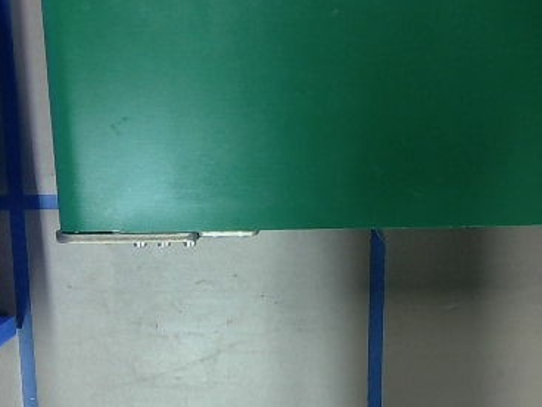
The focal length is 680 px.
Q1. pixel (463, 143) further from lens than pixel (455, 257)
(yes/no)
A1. No

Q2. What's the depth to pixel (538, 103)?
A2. ~14.5 inches

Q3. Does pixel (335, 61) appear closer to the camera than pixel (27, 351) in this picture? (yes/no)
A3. Yes

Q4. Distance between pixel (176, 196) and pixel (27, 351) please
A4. ~7.1 inches

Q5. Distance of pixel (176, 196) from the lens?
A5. ~15.3 inches

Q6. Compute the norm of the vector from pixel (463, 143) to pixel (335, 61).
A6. ~3.3 inches

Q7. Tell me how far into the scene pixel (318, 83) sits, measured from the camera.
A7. ~14.8 inches

